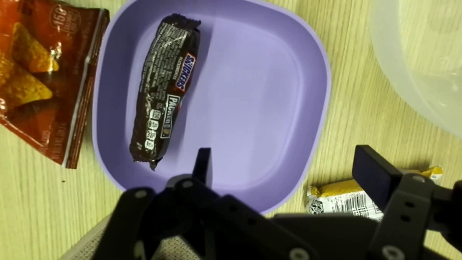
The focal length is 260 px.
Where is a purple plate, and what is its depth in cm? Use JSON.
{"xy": [238, 101], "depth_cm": 24.0}
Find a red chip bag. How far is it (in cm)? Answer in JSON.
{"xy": [40, 72], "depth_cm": 20.1}
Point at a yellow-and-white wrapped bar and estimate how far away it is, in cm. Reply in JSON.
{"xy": [346, 196], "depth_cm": 24.0}
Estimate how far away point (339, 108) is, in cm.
24.7
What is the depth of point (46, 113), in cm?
20.7
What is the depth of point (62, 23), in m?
0.20
